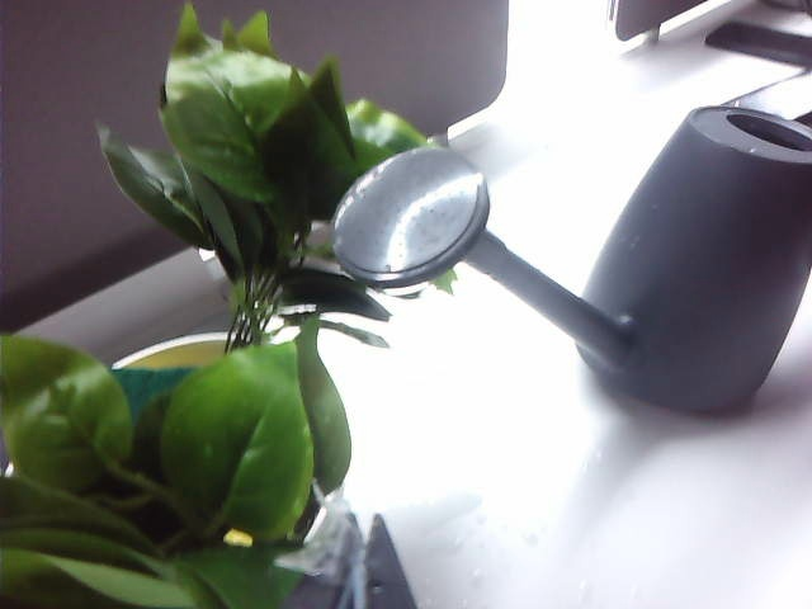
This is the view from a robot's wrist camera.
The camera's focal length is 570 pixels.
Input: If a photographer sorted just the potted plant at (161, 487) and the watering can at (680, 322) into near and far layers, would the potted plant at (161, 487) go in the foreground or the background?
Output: the foreground
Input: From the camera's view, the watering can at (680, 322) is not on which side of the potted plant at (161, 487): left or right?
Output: left
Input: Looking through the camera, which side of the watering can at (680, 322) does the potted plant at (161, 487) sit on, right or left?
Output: left
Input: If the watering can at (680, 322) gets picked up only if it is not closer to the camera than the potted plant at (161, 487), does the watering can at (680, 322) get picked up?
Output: yes
